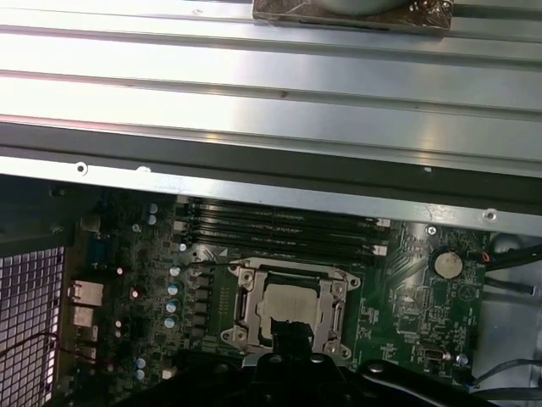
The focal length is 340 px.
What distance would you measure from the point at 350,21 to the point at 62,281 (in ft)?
0.99

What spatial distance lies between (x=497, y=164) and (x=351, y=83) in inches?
5.34

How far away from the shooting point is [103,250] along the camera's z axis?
272mm

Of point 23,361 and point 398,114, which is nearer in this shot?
point 23,361

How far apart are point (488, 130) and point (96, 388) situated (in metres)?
0.39

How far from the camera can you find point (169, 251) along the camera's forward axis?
0.893 ft

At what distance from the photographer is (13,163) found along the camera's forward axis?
0.12 m

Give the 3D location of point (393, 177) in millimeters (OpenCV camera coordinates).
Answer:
(40, -10, 109)

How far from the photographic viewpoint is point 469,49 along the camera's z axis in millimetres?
272

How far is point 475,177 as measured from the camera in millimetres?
106

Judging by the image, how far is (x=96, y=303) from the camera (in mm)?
247

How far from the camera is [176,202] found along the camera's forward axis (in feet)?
0.89

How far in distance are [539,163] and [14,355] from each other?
1.310 ft

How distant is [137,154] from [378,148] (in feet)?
0.71

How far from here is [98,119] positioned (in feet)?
0.96

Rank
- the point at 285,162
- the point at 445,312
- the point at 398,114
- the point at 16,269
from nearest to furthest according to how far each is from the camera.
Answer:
the point at 285,162 < the point at 16,269 < the point at 445,312 < the point at 398,114

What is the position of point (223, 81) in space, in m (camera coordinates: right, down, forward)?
(-0.039, -0.109, 0.289)

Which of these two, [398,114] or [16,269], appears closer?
[16,269]

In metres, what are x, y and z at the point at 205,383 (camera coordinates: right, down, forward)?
(-0.019, 0.053, 0.101)

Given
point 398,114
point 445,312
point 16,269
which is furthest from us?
point 398,114

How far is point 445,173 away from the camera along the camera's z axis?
0.352 feet

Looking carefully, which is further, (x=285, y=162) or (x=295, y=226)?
(x=295, y=226)

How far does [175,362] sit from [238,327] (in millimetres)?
57
